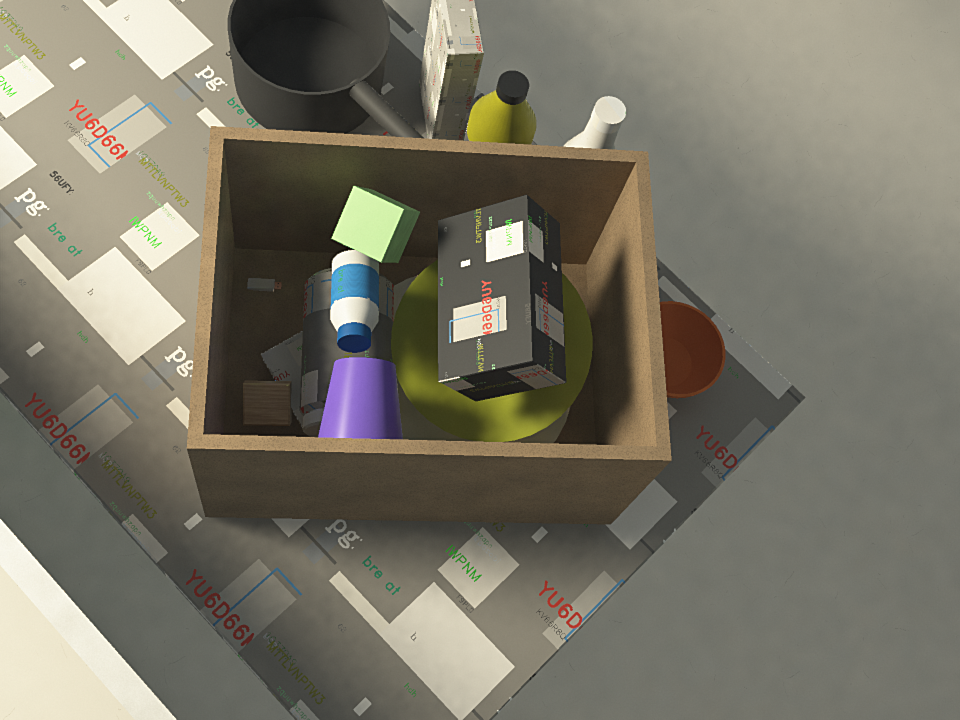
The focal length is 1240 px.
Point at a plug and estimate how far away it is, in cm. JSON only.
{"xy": [263, 284], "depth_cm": 128.4}
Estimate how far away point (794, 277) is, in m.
2.384
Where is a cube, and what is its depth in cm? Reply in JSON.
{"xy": [375, 225], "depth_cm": 110.5}
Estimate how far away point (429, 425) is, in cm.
125.6
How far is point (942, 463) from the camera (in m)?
2.281
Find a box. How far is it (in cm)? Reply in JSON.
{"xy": [500, 300], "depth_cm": 108.4}
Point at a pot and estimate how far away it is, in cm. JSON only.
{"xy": [313, 63], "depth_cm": 139.8}
